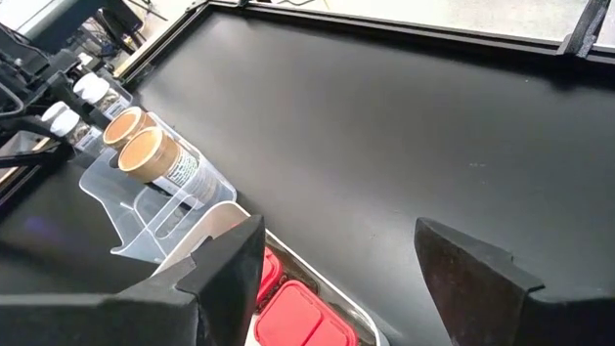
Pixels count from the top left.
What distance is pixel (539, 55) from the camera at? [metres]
0.322 metres or so.
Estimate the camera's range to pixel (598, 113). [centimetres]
27.2 centimetres or so.
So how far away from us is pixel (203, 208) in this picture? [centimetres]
36.5 centimetres from the camera.
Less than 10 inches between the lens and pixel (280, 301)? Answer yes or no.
Yes.
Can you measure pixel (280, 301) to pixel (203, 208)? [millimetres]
It comes to 190 millimetres.
